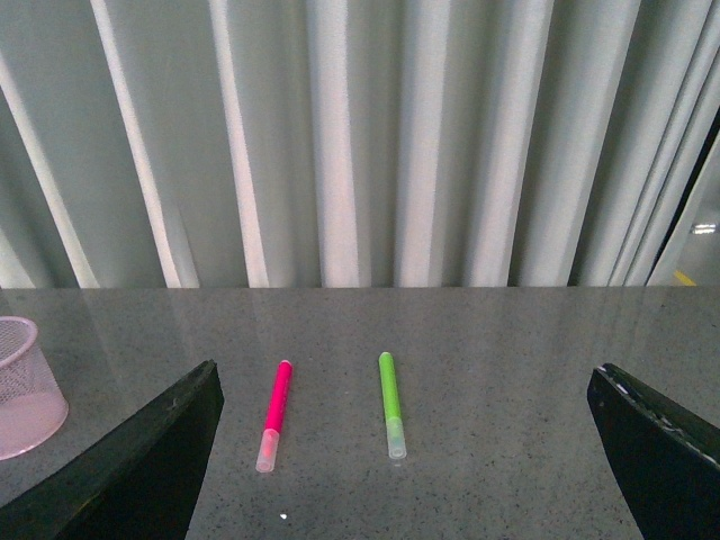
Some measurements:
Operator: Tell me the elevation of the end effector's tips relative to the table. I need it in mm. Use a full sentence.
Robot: To bring its tips level with the table, the hand must descend 268 mm.
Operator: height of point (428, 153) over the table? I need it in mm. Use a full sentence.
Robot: Point (428, 153) is 203 mm above the table.
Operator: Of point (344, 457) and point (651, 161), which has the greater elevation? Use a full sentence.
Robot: Of point (344, 457) and point (651, 161), point (651, 161) is higher.
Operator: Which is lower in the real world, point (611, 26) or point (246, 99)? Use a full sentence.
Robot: The one that's lower is point (246, 99).
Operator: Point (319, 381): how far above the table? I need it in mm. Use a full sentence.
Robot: Point (319, 381) is 0 mm above the table.
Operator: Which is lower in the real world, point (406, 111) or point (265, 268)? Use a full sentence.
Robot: Of point (406, 111) and point (265, 268), point (265, 268) is lower.
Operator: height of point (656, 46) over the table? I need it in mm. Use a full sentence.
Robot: Measured up from the table, point (656, 46) is at 322 mm.
